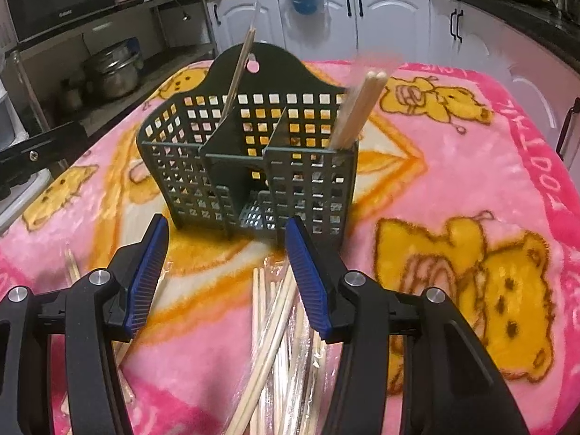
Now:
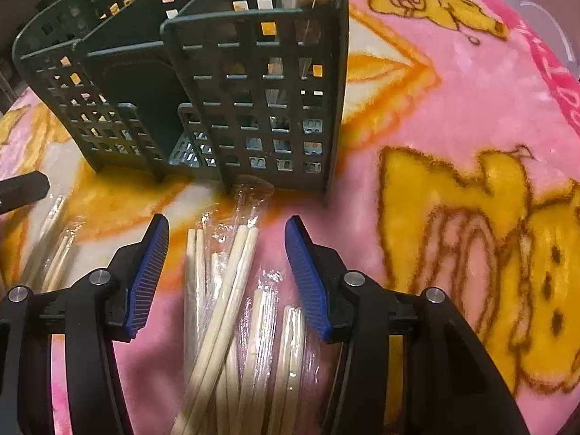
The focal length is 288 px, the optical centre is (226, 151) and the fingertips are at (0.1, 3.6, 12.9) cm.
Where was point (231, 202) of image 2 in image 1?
[282, 252]
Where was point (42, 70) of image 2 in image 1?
[158, 154]
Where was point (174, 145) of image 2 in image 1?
[243, 214]
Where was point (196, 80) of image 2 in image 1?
[275, 179]
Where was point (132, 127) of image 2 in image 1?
[221, 201]
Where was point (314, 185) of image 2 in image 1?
[334, 241]
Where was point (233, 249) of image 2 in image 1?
[285, 280]
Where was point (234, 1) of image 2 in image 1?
[290, 123]
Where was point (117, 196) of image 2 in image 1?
[197, 246]
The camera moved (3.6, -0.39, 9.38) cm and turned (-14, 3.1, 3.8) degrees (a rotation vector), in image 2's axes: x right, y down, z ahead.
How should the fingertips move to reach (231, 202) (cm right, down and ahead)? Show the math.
In image 1: (282, 252)
Lens distortion: too large to triangulate
Estimated depth ≈ 16.5 cm
Right of the camera = (x − centre x) × depth / focal length = (231 − 226) × 16.5 / 288 = 0.3 cm
Down from the camera = (y − centre y) × depth / focal length = (202 − 151) × 16.5 / 288 = 2.9 cm
Offset = (right, down, depth) − fingertips = (0.3, 2.9, 16.5) − (0.1, 3.6, 12.9) = (0.2, -0.7, 3.6) cm
Between the fingers? no
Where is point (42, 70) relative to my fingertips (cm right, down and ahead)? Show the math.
In image 1: (158, 154)
Lens distortion: too large to triangulate
Estimated depth ≈ 13.6 cm
Right of the camera ≈ -10.6 cm
Down from the camera ≈ -4.7 cm
Offset = (right, down, depth) − fingertips = (-10.6, -4.7, 13.6) − (0.1, 3.6, 12.9) = (-10.7, -8.3, 0.7) cm
Between the fingers? no
